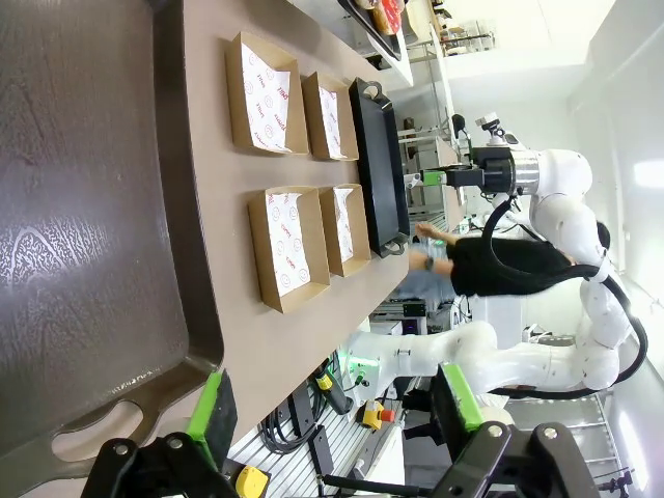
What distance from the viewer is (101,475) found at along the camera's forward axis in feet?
0.23

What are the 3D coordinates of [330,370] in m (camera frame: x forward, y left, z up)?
(0.866, 0.002, -0.277)

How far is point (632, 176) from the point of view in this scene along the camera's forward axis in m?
2.67

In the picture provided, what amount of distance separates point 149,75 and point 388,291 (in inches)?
27.73

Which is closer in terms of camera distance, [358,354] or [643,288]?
[358,354]

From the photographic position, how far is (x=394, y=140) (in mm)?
970

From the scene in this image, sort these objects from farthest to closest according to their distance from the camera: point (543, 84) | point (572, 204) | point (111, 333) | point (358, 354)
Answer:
point (543, 84) → point (358, 354) → point (572, 204) → point (111, 333)

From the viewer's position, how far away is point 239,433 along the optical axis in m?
0.38

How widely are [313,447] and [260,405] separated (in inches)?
18.47

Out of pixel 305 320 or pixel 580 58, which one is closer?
pixel 305 320

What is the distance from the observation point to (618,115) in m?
2.66

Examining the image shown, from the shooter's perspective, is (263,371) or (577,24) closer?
(263,371)

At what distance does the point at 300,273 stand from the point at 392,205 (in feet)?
1.58

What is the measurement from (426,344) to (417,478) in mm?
3132

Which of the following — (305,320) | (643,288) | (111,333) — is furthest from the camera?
(643,288)

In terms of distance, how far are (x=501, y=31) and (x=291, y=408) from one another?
4433 millimetres

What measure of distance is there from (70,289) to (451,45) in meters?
4.64

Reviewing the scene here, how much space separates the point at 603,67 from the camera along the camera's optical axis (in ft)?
8.80

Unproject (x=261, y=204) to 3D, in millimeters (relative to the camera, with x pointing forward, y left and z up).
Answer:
(426, 80, 57)

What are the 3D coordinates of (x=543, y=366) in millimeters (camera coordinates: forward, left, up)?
(769, -505, -267)

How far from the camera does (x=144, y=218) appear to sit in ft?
0.95

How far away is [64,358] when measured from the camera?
0.21 metres

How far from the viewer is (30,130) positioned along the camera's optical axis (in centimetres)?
19.2
